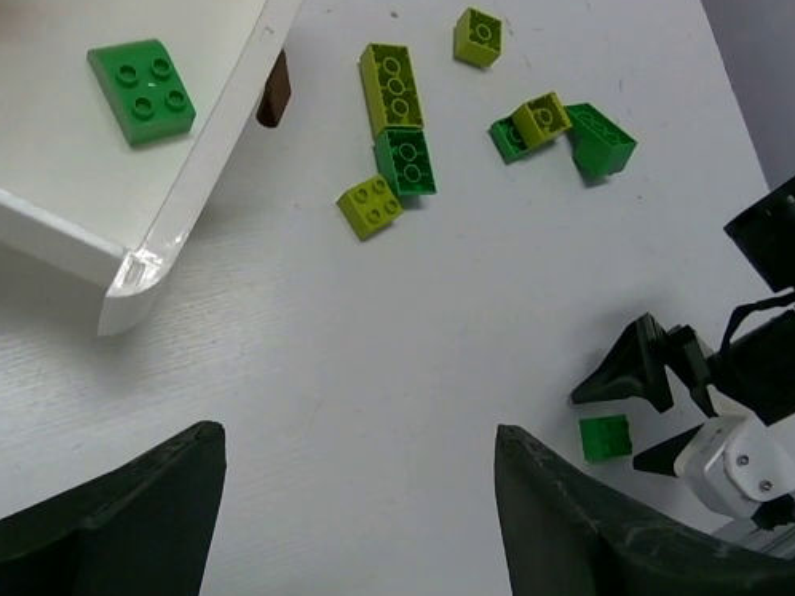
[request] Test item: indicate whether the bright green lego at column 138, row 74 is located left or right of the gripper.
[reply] left
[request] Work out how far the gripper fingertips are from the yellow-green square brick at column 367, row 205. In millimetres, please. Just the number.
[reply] 305
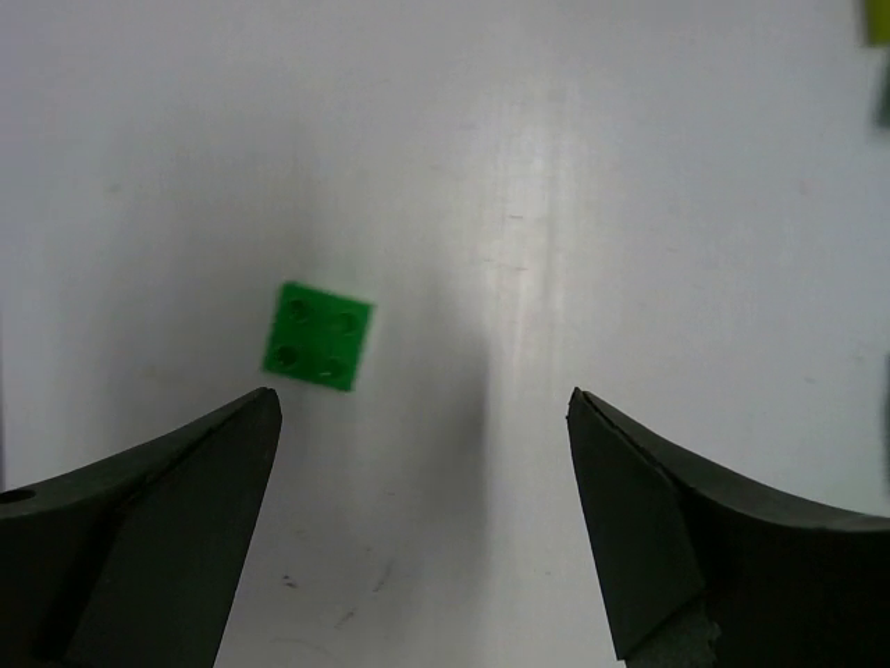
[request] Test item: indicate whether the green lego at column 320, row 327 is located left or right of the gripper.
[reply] left
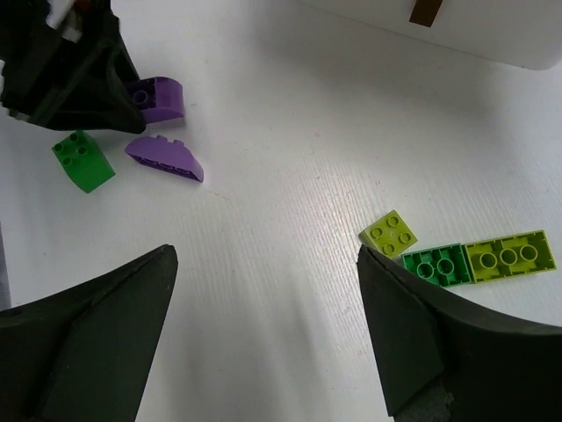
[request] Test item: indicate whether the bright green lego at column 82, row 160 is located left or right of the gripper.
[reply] left
